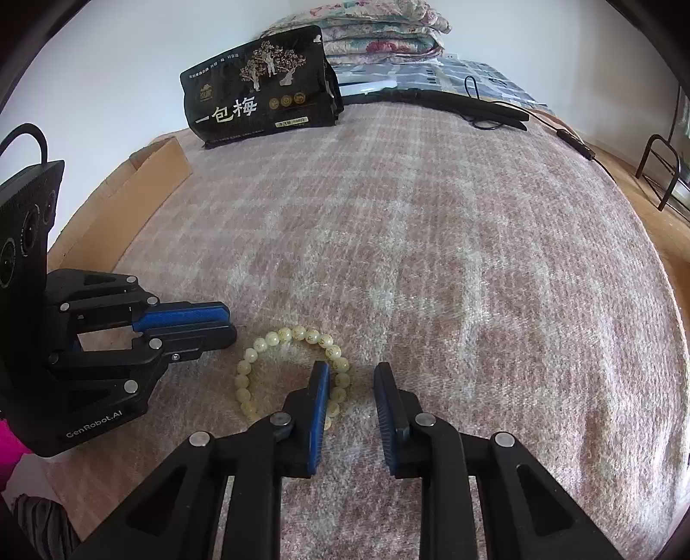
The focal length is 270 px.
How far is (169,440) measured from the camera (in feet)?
0.37

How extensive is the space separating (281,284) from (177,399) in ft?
0.32

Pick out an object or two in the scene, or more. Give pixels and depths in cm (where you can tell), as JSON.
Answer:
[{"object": "cardboard box", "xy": [121, 207]}, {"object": "black snack bag", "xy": [263, 99], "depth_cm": 27.2}]

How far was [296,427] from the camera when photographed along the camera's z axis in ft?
0.25

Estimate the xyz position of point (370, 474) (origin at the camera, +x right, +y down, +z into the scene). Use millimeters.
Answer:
(10, 76, 97)

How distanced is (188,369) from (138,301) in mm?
51

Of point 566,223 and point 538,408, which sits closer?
point 538,408

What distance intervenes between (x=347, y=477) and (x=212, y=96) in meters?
0.46

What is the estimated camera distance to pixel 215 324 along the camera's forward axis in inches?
5.24

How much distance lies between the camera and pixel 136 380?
0.284 feet

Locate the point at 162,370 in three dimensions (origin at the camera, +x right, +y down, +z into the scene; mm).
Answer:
(-90, 35, 104)

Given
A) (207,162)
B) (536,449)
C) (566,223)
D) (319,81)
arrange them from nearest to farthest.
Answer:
(536,449) → (566,223) → (319,81) → (207,162)

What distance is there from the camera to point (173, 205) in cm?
24.9

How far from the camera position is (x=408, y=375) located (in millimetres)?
118

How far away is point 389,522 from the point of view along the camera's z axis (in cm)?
8.3

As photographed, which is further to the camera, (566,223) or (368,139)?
(368,139)

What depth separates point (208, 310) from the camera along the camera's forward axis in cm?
13.7

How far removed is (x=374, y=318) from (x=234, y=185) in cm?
21.0
